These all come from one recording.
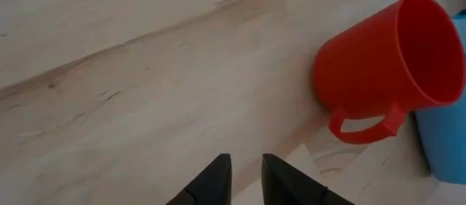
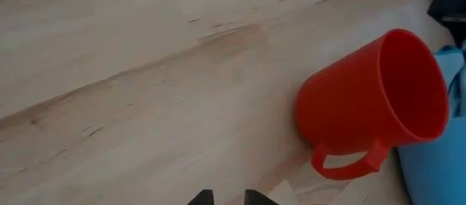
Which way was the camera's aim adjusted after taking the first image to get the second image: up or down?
Up.
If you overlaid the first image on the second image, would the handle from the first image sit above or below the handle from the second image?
Above.
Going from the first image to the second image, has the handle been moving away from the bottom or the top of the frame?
The top.
